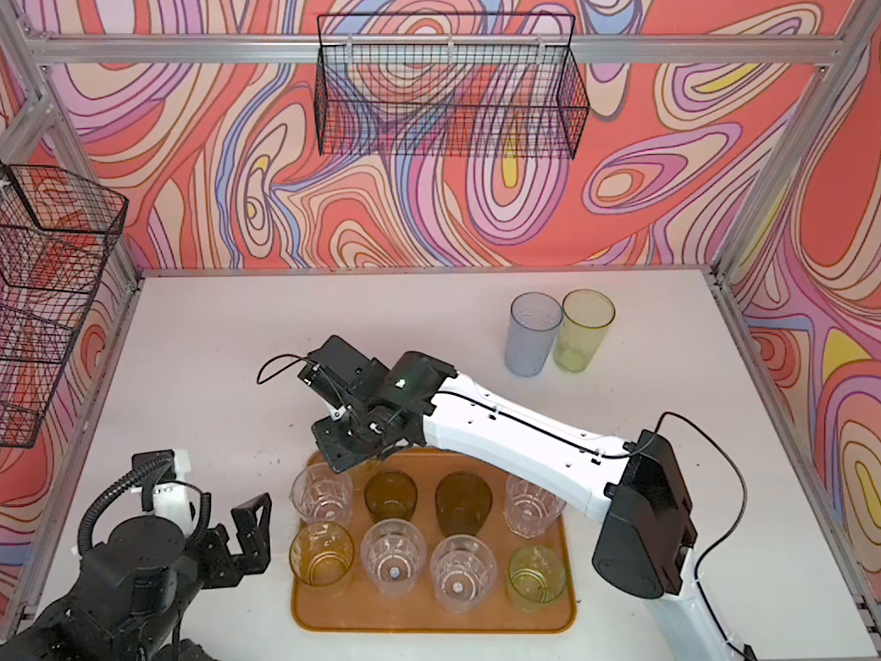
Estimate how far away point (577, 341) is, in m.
1.004
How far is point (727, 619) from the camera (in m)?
0.639
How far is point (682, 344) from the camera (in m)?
1.125
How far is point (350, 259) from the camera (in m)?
1.260
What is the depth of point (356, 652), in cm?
80.2
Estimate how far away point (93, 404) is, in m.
1.095
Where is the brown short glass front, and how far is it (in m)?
(388, 493), 0.858 m
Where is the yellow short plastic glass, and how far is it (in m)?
(321, 553), 0.870 m
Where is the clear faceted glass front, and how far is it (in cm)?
(393, 551), 87.0 cm
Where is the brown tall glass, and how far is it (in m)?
(462, 499), 0.856 m
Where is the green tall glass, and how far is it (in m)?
(587, 313), 0.983 m
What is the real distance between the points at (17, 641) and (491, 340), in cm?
82.5
